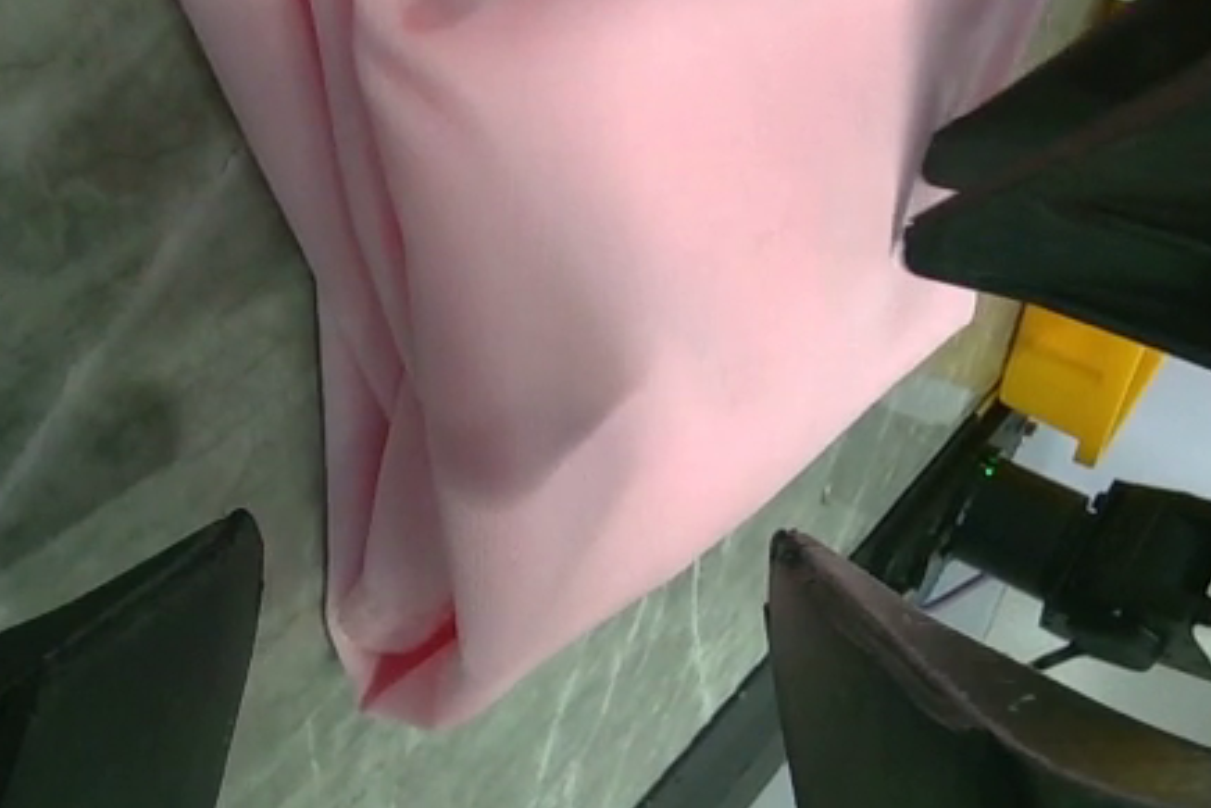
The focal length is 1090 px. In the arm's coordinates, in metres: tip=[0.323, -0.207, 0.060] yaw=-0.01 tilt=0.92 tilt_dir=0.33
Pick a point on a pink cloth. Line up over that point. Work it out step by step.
Pink cloth: at (593, 40)
Going straight down, the gripper lands at: (420, 497)
Gap right in the image ≈ 0.038 m
Gap up in the image ≈ 0.057 m
Image right, in the arm's axes = (cos(yaw), sin(yaw)) = (cos(-0.01), sin(-0.01)) = (1.000, -0.010)
Image up, in the arm's axes = (-sin(yaw), cos(yaw)) = (0.010, 1.000)
Move = gap right × image right + gap up × image up = 0.038 × (1.000, -0.010) + 0.057 × (0.010, 1.000) = (0.039, 0.057) m
New position = tip + move = (0.323, -0.207) + (0.039, 0.057) = (0.362, -0.150) m
Length of the move = √(0.039² + 0.057²) = 0.069 m
Already lined up (within 0.02 m)? 0.069 ≥ 0.02, so no
